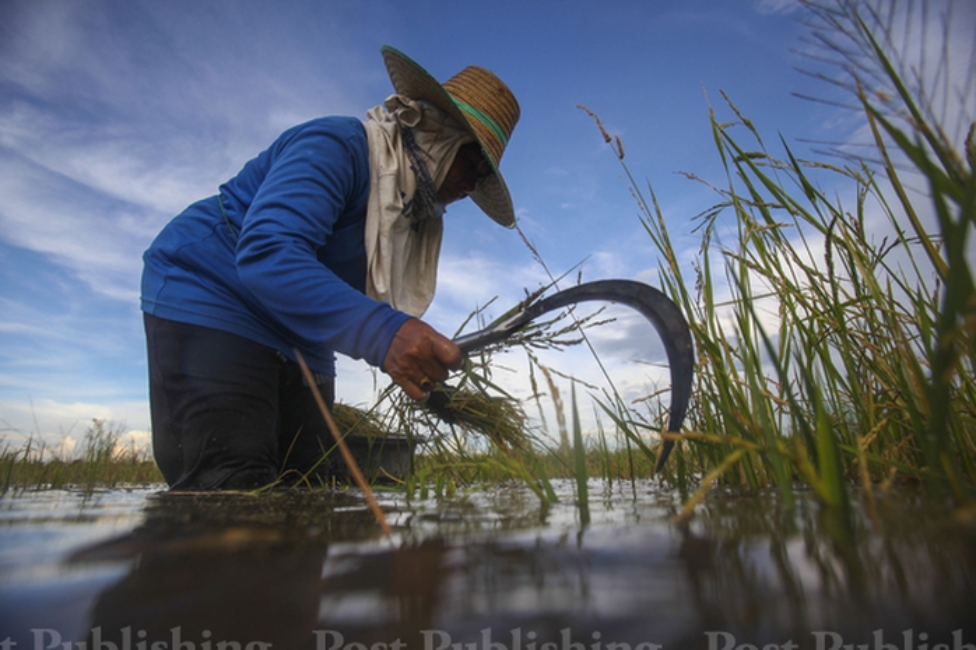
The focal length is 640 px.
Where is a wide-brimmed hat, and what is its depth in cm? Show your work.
Location: (471, 112)
Opposite edges: (388, 45), (513, 224)
Size in pixels = √((513 - 388)² + (224 - 45)²) = 218 px
True size ≈ 43.9 cm
Distance from the camera = focal length · true size / size in pixels = 640 · 43.9 / 218 = 128.9 cm
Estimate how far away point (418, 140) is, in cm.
121.7
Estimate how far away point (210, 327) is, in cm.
107.2
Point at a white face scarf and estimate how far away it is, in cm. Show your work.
Location: (396, 201)
Opposite edges: (399, 308), (413, 101)
Size in pixels = √((413 - 399)² + (308 - 101)²) = 207 px
True size ≈ 39.5 cm
Distance from the camera = focal length · true size / size in pixels = 640 · 39.5 / 207 = 122.1 cm
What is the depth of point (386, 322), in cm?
85.0
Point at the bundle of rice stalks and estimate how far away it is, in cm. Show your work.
Location: (481, 415)
Opposite edges: (431, 394), (527, 435)
Size in pixels = √((527 - 431)² + (435 - 394)²) = 104 px
True size ≈ 21.6 cm
Distance from the camera = focal length · true size / size in pixels = 640 · 21.6 / 104 = 132.9 cm
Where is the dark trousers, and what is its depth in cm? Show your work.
Location: (231, 411)
Opposite edges: (148, 357), (326, 475)
Size in pixels = √((326 - 148)² + (475 - 357)²) = 214 px
True size ≈ 35.9 cm
Distance from the camera = focal length · true size / size in pixels = 640 · 35.9 / 214 = 107.4 cm
